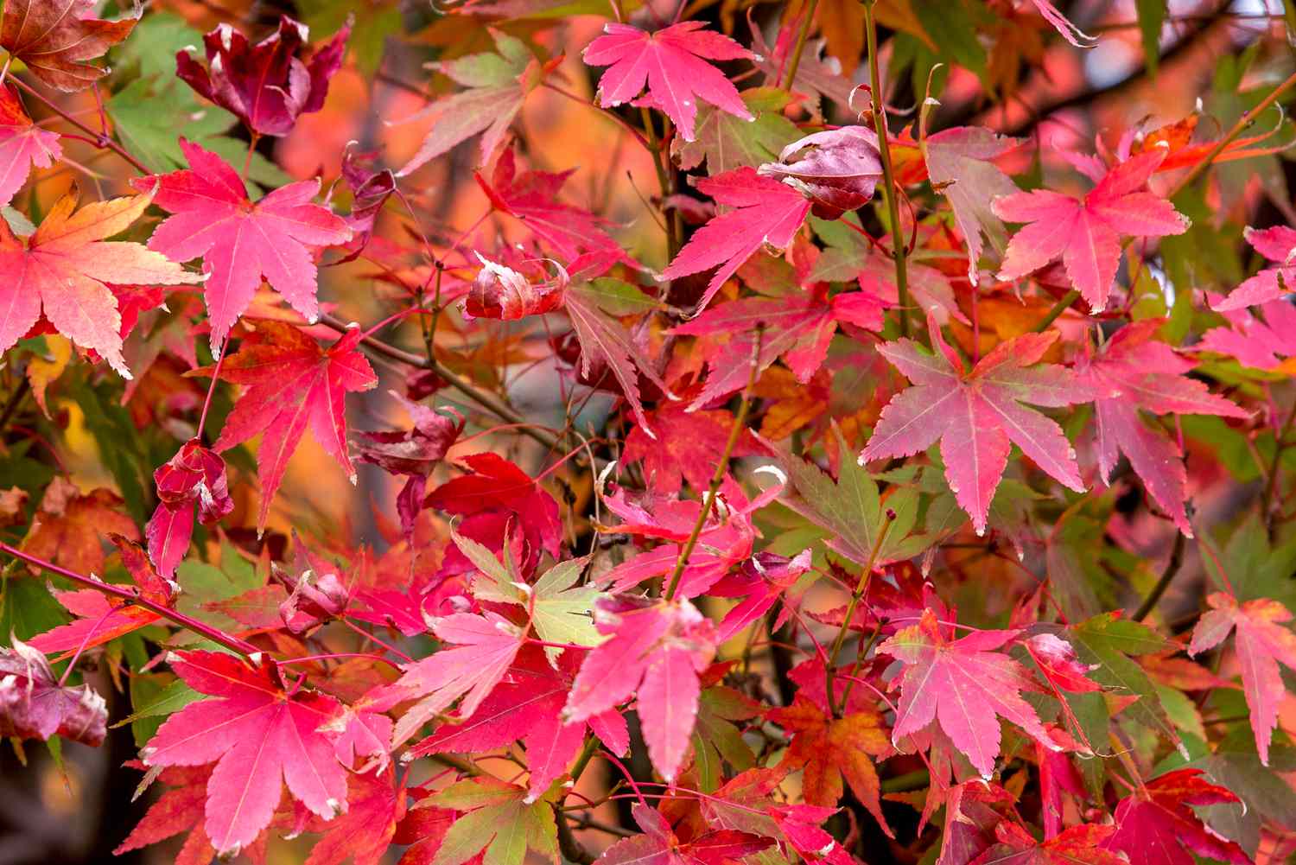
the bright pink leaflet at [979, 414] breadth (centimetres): 7
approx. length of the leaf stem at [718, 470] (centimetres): 8
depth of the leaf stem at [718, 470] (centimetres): 48
